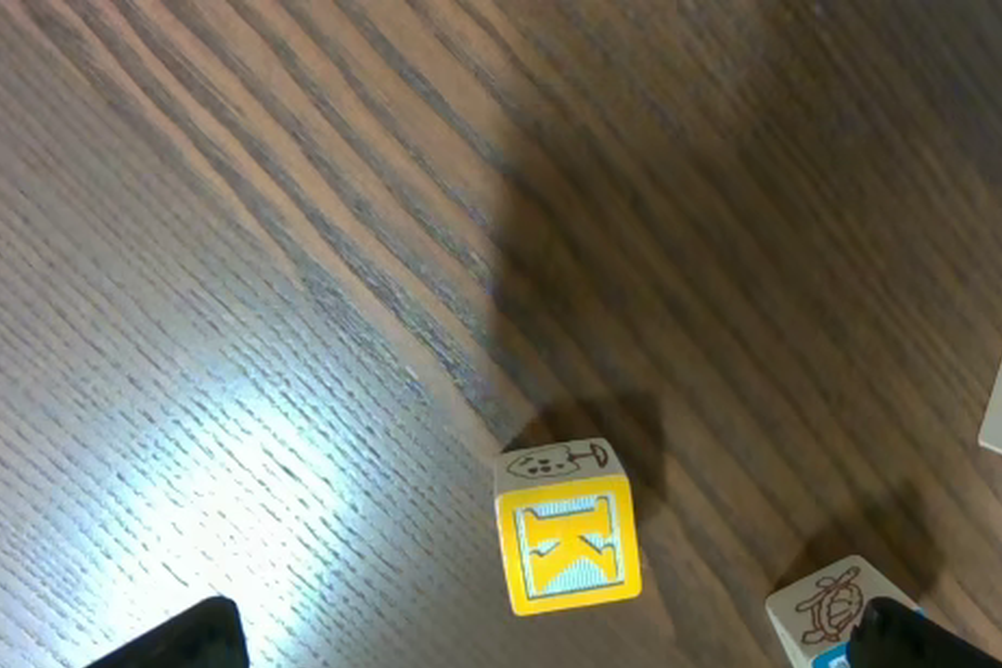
In pixel coordinates, is x of the white cube near (814, 608) minus x of the wooden cube near (564, 506) negative or positive?
A) positive
B) negative
A
If a visual-servo error is the white cube near (814, 608)'s pixel position minus the wooden cube near (564, 506)'s, does the x part of that error point left or right?
A) right
B) left
A
If the photo is trimmed a little at a time from the bottom, which of the white cube near (814, 608) or the wooden cube near (564, 506) gets cut off first?
A) the wooden cube
B) the white cube
B
